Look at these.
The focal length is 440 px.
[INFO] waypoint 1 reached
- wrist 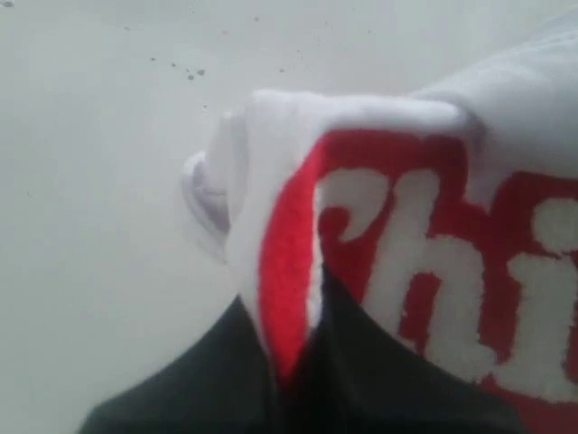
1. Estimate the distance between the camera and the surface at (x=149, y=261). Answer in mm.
Around 407 millimeters
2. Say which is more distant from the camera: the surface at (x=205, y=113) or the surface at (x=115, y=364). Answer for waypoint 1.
The surface at (x=115, y=364)
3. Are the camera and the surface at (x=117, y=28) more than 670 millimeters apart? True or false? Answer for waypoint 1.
False
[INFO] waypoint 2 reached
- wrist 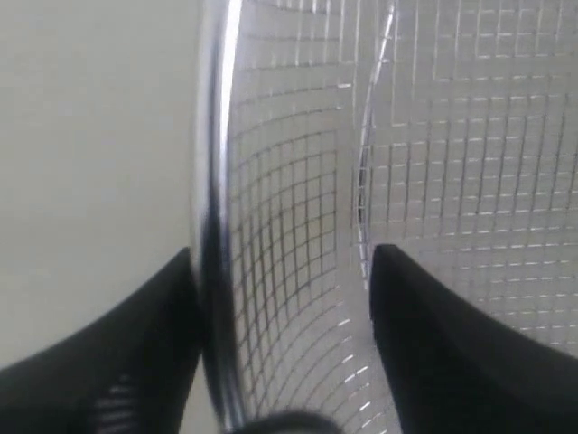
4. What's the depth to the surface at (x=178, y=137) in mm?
Around 143 millimeters
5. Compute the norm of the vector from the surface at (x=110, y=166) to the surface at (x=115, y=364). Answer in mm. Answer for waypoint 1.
Around 201 millimeters
